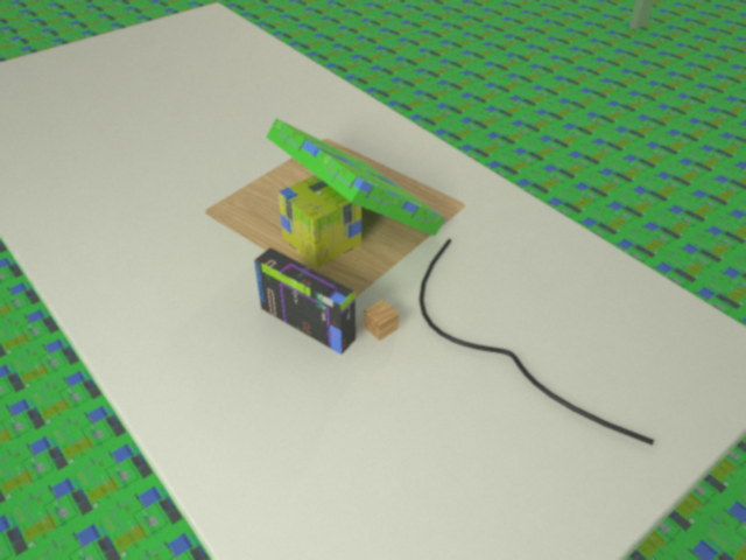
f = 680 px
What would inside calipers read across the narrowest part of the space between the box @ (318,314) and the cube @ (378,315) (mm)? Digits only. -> 19
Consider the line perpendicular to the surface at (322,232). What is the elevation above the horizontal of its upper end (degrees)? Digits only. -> 0
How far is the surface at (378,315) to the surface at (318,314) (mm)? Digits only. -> 68
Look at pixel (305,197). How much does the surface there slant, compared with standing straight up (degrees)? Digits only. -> 90
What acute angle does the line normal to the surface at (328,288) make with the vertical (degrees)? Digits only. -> 0
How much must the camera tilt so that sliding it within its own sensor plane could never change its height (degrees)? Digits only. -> 46
